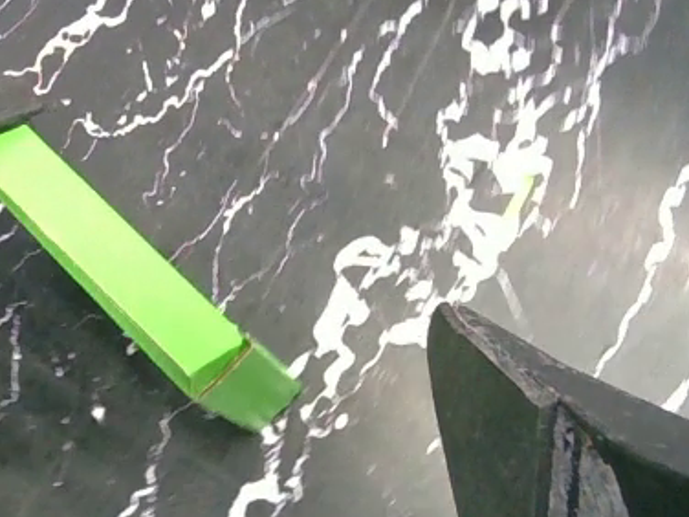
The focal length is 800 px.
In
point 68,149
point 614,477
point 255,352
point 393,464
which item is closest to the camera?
point 614,477

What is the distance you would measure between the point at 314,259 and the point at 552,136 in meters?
0.111

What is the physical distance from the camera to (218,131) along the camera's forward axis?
355mm

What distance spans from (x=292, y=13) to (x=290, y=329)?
0.153 metres

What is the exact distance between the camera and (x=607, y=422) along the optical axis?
0.091m

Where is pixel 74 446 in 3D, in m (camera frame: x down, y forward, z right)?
(0.076, 0.311, -0.109)

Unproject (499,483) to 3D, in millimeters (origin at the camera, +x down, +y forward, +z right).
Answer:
(31, 115, 21)

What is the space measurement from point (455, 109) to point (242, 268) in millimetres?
114

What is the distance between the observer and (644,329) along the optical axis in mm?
311

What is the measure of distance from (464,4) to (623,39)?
70 millimetres

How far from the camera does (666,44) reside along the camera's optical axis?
1.153 feet

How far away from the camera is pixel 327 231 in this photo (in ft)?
1.096

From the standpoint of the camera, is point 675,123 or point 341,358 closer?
point 341,358

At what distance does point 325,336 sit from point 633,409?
0.743 ft

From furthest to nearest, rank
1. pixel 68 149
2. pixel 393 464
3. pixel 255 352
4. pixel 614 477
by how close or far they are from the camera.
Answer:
1. pixel 68 149
2. pixel 393 464
3. pixel 255 352
4. pixel 614 477

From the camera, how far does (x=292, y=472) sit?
0.993 feet

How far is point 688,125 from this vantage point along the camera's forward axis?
0.338 meters

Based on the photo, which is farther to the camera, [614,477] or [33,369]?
[33,369]

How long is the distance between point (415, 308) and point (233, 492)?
0.326ft

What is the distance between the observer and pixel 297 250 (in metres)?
0.333

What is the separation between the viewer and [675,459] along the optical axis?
7.8 cm

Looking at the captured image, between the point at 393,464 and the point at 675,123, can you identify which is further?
the point at 675,123

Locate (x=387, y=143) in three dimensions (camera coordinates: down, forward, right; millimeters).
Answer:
(-49, 346, 17)
